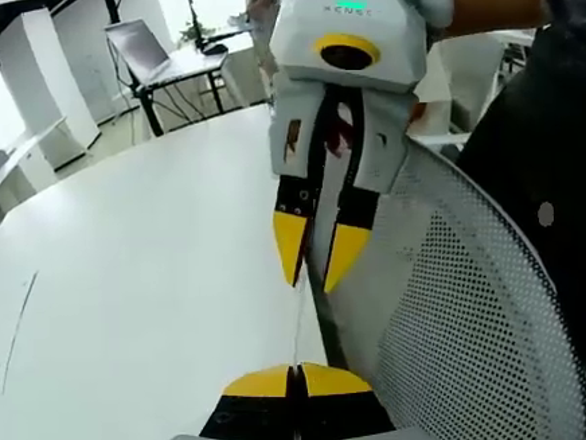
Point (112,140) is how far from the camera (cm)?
325.6cm
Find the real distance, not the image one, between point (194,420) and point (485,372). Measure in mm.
263mm
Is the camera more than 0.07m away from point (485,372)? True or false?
true
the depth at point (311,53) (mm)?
113mm
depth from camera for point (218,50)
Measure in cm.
86.2cm
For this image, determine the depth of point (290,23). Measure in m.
0.096m
